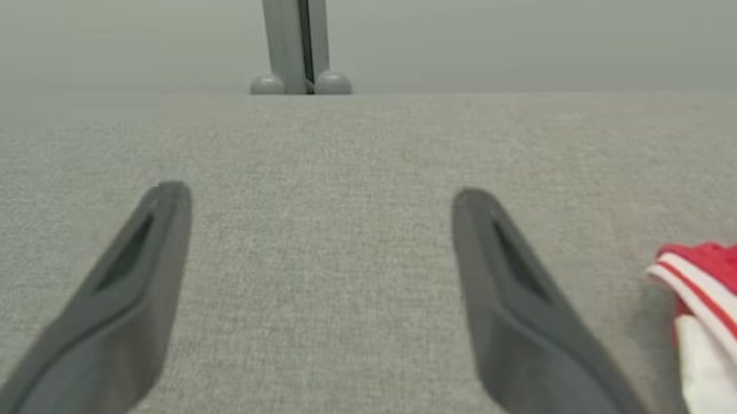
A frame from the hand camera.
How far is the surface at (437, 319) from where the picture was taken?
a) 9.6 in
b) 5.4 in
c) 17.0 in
a)
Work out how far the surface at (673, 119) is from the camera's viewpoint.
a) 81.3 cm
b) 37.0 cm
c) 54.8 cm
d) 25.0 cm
b)
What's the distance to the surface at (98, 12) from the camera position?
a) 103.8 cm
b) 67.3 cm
b)
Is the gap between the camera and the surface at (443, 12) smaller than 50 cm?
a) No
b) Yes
a)
